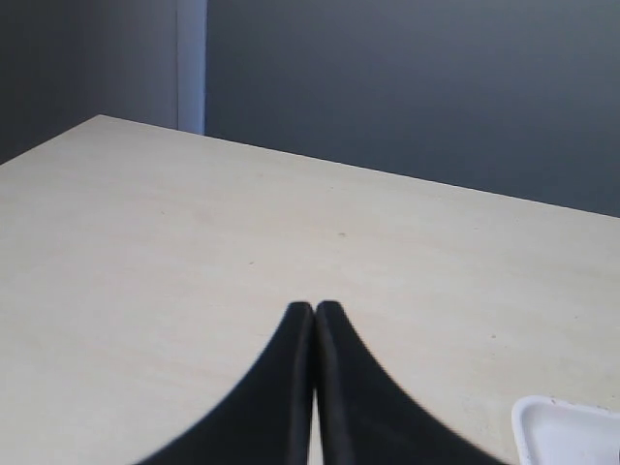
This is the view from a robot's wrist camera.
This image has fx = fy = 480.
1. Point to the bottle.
There isn't a bottle in this view.
2. Locate the tray and estimate the distance from the camera (m).
(572, 437), 0.336 m
